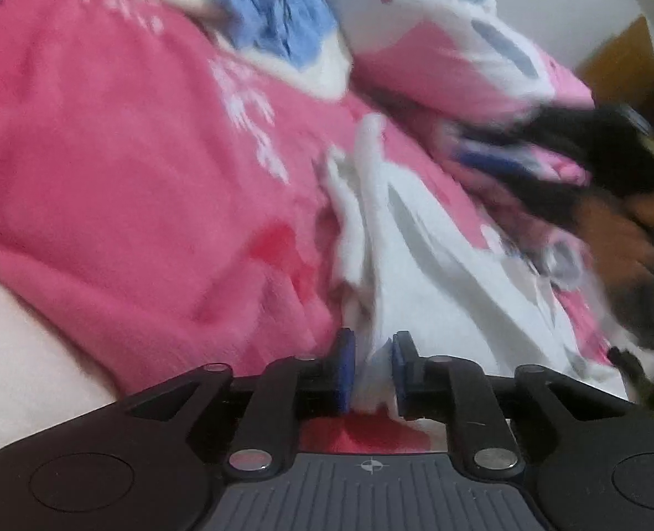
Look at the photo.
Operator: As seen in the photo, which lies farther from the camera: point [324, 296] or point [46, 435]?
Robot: point [324, 296]
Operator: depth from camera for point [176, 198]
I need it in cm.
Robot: 15.5cm
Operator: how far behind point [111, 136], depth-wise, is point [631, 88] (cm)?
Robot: 184.7cm
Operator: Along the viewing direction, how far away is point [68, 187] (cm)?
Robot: 11.9cm
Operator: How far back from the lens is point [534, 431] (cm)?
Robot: 7.2cm
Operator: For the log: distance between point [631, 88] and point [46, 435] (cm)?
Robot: 306.3cm
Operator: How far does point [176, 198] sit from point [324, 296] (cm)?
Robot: 7.7cm
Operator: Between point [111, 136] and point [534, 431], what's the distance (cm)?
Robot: 17.3cm
